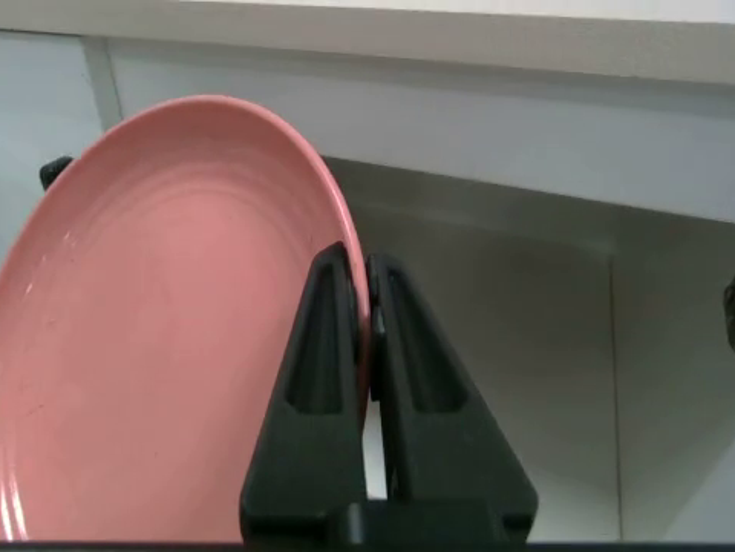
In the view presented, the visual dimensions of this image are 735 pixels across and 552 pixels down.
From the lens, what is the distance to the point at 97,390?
6.25 inches

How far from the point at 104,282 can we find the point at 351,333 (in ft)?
0.370

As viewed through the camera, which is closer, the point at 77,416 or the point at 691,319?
the point at 77,416

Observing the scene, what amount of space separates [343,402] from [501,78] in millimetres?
146

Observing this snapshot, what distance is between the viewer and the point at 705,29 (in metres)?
0.148

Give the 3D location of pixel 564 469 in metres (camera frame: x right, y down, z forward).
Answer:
(0.165, 0.164, 0.435)

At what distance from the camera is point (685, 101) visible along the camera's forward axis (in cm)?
16.8

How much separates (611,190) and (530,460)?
1.039 feet

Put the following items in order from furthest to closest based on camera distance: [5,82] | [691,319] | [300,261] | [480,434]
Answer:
[691,319] > [5,82] > [300,261] > [480,434]

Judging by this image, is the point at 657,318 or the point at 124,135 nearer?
the point at 124,135

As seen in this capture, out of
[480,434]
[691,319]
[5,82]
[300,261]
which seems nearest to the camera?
[480,434]

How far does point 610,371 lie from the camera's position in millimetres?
521

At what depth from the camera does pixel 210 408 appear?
0.464 feet

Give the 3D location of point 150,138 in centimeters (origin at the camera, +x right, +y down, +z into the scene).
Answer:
(-7.0, -4.4, 15.5)

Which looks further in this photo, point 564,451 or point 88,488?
point 564,451

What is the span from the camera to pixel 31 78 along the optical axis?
0.277 metres

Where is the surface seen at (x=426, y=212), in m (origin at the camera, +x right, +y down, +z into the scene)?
(0.084, -0.093, 0.741)

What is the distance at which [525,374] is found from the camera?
0.516 m

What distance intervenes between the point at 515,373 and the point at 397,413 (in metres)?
0.467

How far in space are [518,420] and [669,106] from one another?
1.179 ft

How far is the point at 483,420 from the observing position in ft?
0.255

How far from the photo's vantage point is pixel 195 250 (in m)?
0.154

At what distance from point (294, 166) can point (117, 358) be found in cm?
8.9
